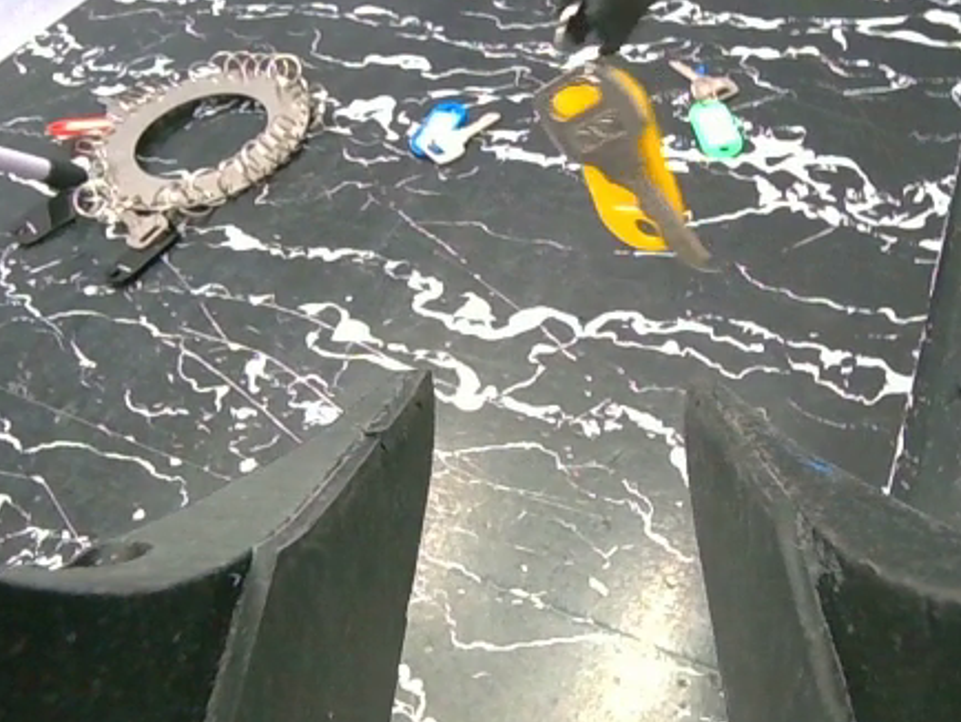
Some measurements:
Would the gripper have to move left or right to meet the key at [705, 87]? right
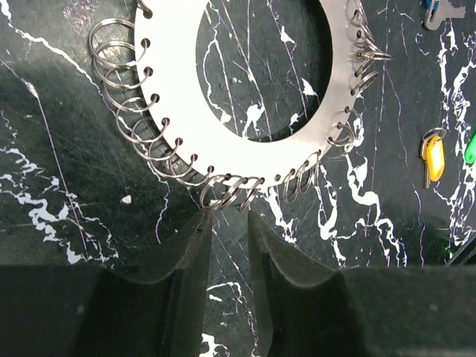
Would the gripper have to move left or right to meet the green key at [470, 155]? right
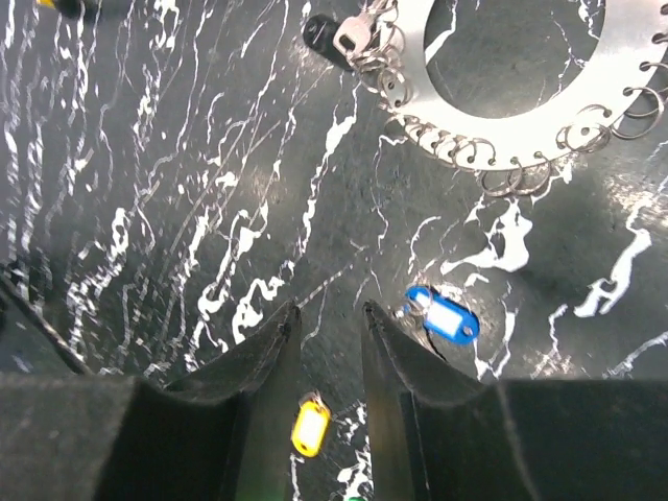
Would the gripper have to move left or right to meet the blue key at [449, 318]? right
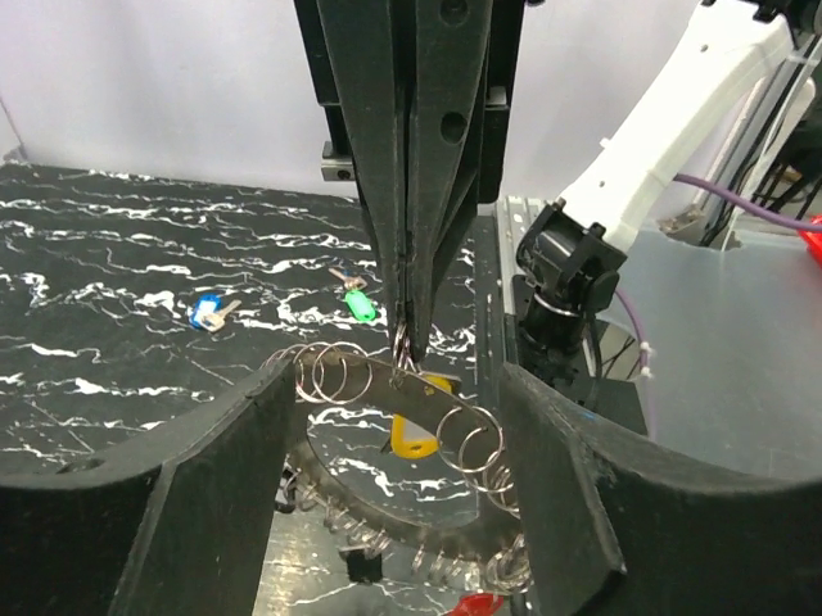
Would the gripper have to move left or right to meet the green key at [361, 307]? left
